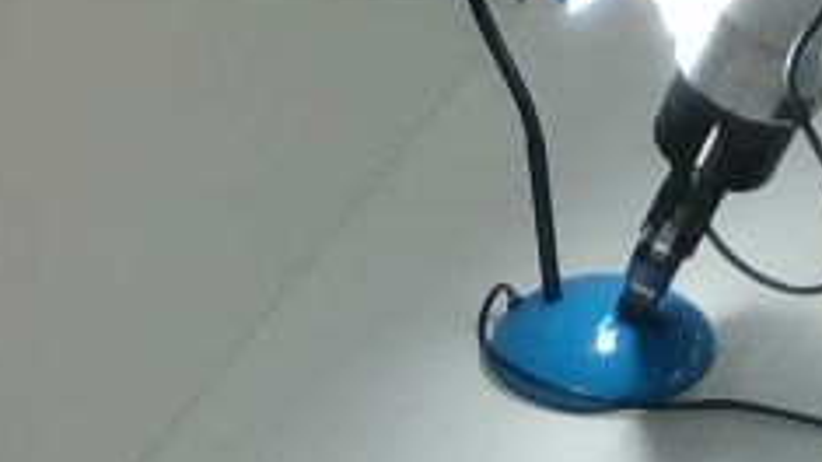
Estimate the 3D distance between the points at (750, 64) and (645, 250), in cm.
12.6
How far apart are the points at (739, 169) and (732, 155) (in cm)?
1.1
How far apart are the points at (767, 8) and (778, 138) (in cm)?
8.7
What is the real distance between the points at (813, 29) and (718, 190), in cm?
11.5
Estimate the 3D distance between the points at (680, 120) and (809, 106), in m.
0.071
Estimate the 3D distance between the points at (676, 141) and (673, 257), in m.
0.064
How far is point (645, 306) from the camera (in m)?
1.259
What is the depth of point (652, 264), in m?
1.180
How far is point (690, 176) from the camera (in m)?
1.164
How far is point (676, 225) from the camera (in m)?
1.181
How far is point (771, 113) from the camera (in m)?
1.120
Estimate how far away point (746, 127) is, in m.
1.140
